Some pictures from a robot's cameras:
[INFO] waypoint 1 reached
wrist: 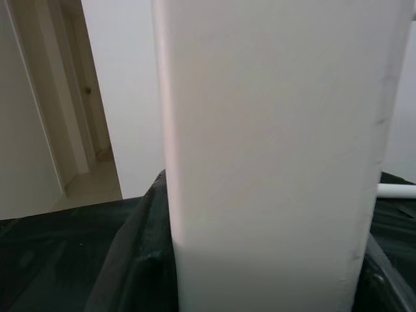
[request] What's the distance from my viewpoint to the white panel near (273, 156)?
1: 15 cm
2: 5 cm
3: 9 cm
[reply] 2
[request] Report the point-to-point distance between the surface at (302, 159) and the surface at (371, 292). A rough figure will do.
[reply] 3 cm
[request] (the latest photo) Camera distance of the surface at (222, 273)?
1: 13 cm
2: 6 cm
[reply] 2
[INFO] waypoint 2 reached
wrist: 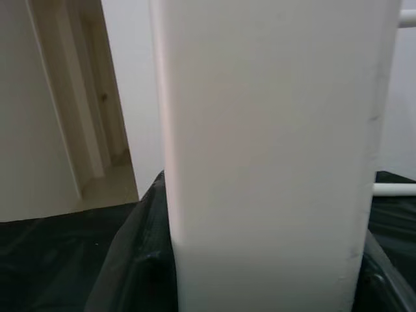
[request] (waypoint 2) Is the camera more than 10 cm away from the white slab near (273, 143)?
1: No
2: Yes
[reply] 1
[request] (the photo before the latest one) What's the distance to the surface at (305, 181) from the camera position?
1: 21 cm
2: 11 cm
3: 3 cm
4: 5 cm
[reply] 4
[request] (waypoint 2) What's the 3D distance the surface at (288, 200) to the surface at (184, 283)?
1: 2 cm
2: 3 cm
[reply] 2
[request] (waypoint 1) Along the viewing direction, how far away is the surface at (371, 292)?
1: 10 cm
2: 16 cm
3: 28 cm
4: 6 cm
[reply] 4
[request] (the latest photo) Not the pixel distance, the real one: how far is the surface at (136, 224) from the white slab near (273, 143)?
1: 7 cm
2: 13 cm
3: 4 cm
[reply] 3
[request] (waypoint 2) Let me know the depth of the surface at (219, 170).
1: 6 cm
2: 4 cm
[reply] 1
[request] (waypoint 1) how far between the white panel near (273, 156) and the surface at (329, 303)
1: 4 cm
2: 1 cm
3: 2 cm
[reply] 1
